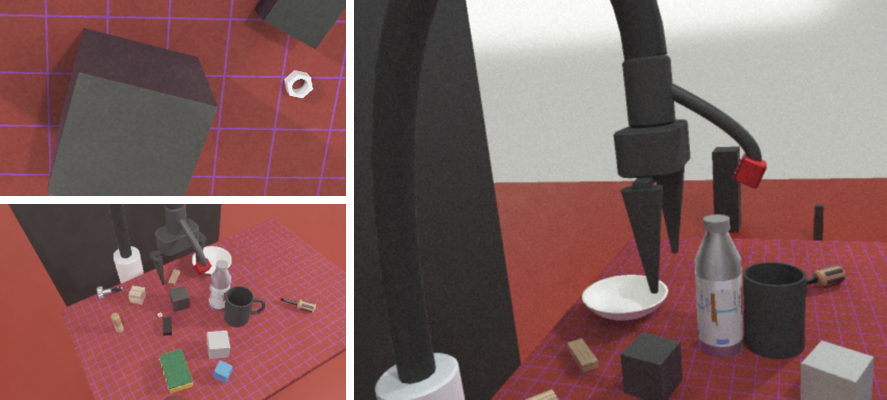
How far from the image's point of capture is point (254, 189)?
0.273 meters

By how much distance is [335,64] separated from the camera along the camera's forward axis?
0.824ft

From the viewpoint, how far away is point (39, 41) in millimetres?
234

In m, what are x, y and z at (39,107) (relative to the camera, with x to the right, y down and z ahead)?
(-0.057, 0.004, 0.245)

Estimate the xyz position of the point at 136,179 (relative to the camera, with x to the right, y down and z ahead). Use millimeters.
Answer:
(-13, 29, 208)

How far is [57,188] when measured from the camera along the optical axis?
0.207m

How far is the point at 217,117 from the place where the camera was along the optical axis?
0.839 feet

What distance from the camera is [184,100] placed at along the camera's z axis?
7.78 inches

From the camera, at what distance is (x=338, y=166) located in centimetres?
27.2

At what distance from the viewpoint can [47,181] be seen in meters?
0.260

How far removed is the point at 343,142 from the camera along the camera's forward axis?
0.876ft
